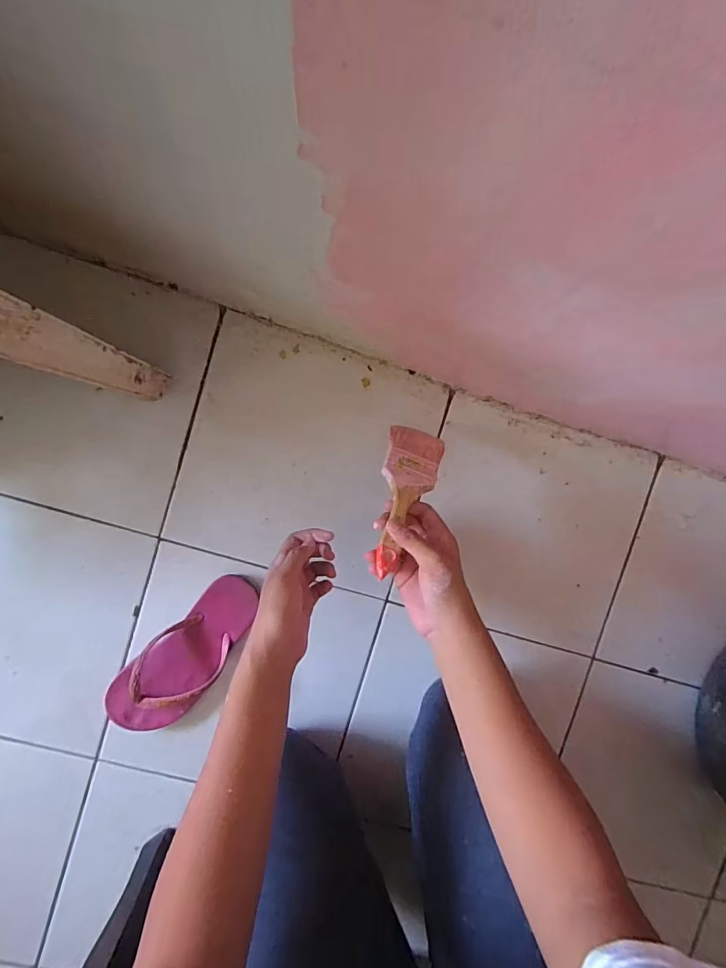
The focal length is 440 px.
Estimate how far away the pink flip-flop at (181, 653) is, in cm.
54.1
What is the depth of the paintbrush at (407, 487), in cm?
48.0
